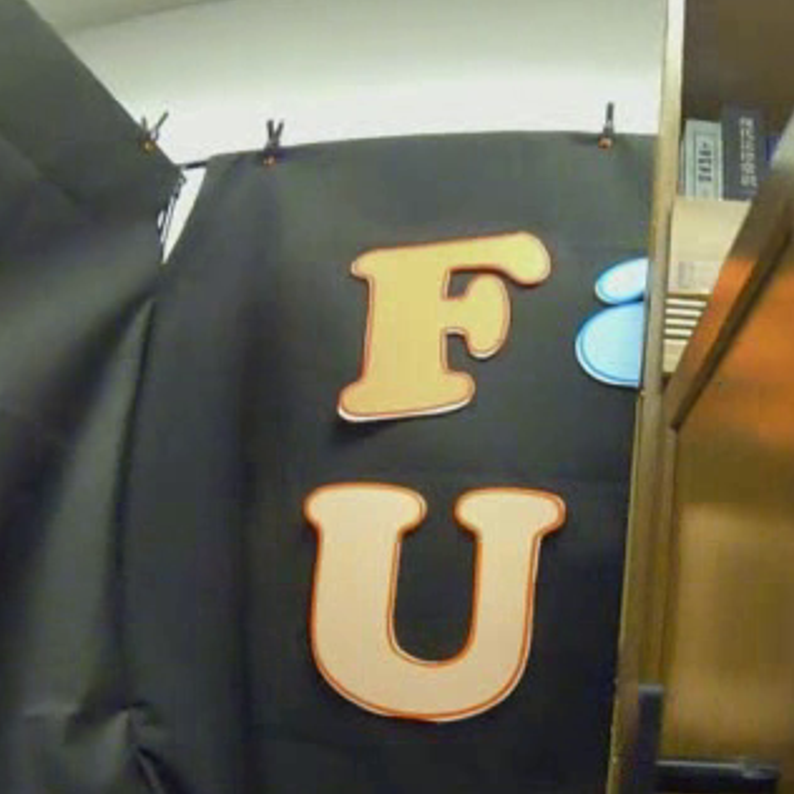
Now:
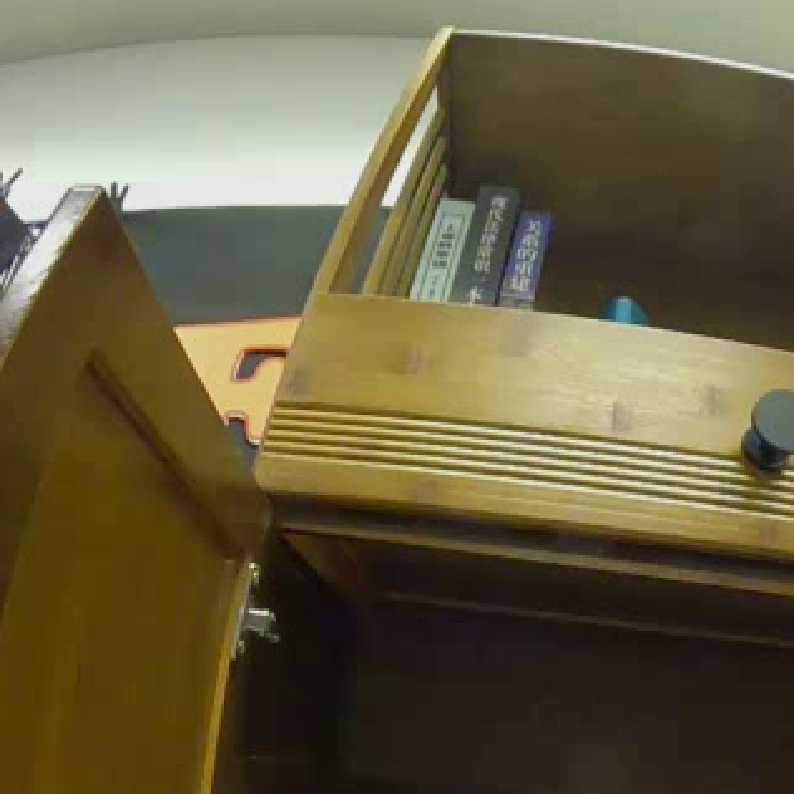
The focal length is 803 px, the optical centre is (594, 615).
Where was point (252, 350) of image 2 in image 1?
[459, 269]
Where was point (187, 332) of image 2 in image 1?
[383, 255]
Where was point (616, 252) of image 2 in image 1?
out of view
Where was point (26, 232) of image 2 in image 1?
[181, 173]
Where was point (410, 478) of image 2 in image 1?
out of view
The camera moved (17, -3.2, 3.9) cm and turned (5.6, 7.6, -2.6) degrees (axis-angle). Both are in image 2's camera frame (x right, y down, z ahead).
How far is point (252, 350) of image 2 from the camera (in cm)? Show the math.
Same point in image 1: (459, 269)
Lens distortion: too large to triangulate
Depth: about 93.5 cm
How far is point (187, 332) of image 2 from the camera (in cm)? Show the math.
Same point in image 1: (383, 255)
Lens distortion: too large to triangulate
Depth: about 93.7 cm
